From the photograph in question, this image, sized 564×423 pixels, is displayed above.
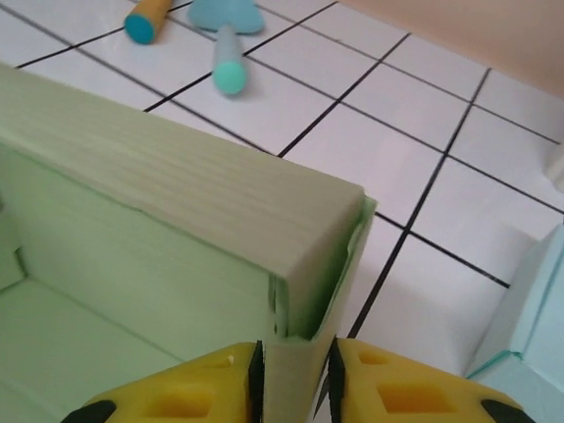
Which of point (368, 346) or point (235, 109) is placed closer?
point (368, 346)

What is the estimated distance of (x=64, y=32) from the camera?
33.1 centimetres

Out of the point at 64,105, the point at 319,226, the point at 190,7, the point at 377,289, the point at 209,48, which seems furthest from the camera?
the point at 190,7

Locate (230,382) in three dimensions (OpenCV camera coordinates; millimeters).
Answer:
(-9, 31, 69)

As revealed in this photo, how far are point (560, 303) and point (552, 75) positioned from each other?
369 millimetres

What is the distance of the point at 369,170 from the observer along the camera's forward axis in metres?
0.281

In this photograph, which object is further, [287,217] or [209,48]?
[209,48]

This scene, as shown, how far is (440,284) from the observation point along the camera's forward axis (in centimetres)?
22.5

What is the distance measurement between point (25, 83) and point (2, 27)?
282 millimetres

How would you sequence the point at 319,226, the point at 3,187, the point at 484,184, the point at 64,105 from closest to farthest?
the point at 319,226, the point at 64,105, the point at 3,187, the point at 484,184

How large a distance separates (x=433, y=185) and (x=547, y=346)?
0.471 feet

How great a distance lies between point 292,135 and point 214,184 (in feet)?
0.717

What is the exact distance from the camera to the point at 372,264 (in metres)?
0.225

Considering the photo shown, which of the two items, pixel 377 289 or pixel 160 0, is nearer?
pixel 377 289

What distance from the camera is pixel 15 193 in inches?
5.86

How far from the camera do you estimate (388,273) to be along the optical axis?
0.734 ft

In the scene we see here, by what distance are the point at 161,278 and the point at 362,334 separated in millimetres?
109

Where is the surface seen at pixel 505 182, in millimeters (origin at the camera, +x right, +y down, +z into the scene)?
(176, -23, 300)

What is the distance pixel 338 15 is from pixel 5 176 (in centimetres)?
41.6

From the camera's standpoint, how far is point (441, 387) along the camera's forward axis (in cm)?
6.6

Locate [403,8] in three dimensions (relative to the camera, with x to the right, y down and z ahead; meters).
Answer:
(0.150, -0.250, 0.476)

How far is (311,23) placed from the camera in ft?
1.399

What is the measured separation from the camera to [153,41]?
34.5 cm
